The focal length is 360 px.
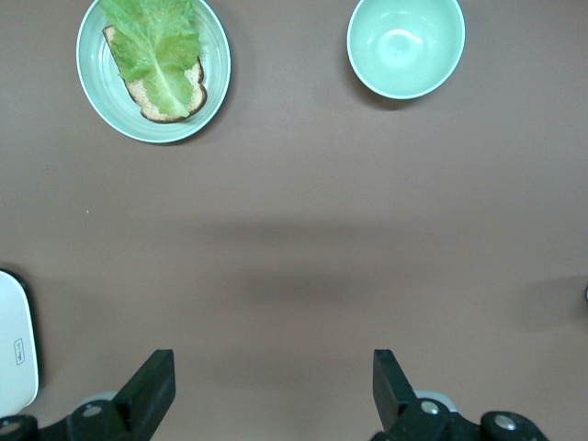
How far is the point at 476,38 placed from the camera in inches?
17.83

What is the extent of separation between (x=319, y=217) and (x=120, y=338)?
364 millimetres

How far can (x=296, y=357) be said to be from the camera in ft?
1.80

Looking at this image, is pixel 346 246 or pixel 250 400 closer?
pixel 346 246

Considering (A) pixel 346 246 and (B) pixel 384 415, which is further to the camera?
(A) pixel 346 246

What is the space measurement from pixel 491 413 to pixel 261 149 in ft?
1.42

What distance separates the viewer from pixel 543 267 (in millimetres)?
509

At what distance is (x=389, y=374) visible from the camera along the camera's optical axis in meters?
0.13

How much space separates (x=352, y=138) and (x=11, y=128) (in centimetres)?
47.7

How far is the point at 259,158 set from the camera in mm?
492

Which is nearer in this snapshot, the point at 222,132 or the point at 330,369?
the point at 222,132

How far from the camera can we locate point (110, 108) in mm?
472

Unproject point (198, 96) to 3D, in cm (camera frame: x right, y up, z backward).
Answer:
(-12.8, 16.6, -46.3)

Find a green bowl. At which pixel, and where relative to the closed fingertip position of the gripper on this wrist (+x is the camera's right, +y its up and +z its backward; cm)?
(404,47), offset (14.7, 28.7, -28.4)

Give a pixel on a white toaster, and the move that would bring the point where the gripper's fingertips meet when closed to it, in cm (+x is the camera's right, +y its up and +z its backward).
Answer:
[14,353], offset (-39.9, -12.5, -34.8)

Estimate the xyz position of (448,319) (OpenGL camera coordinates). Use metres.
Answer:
(0.227, -0.142, -0.529)

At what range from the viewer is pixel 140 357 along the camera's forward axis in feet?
1.83

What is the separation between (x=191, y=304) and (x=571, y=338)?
1.877ft

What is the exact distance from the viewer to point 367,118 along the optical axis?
0.48 meters
